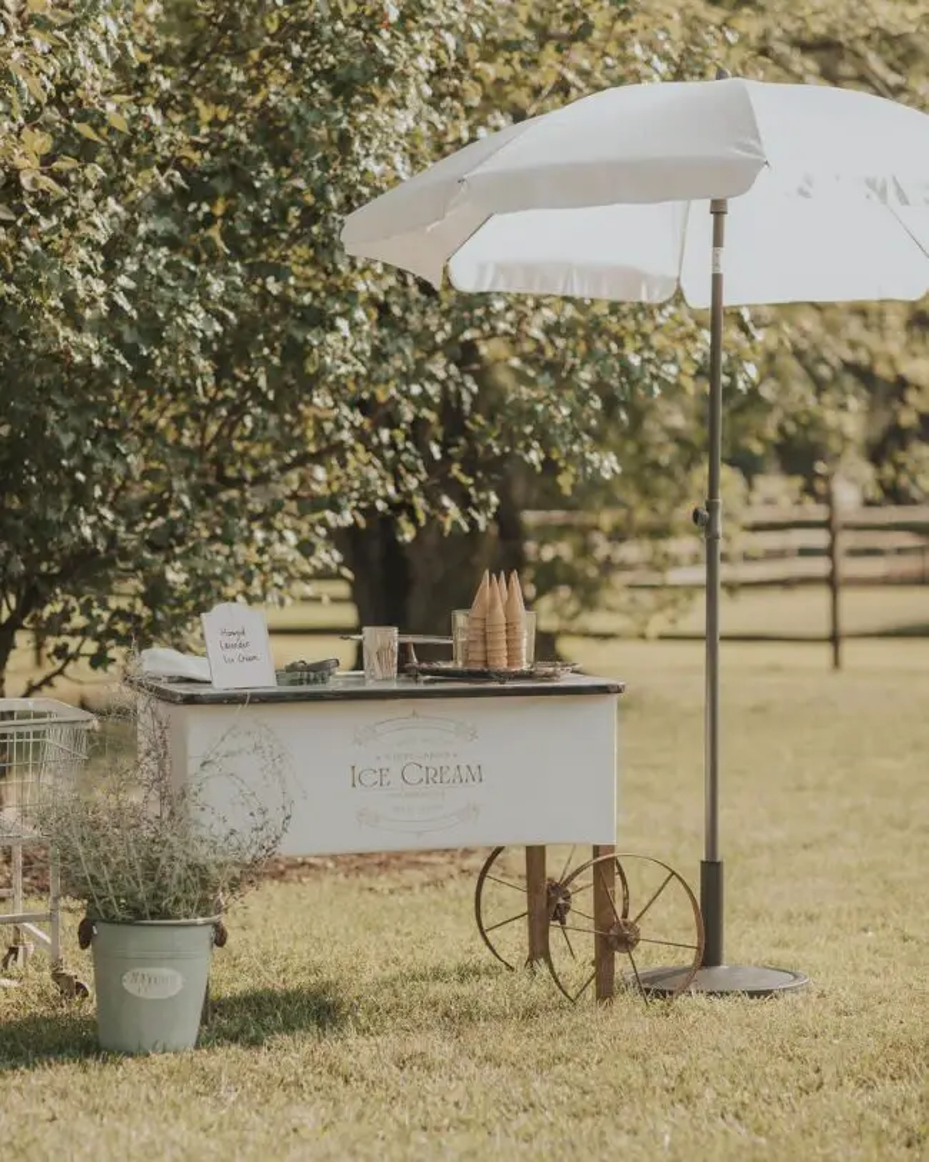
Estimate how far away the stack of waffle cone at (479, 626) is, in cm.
942.3
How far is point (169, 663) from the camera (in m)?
9.303
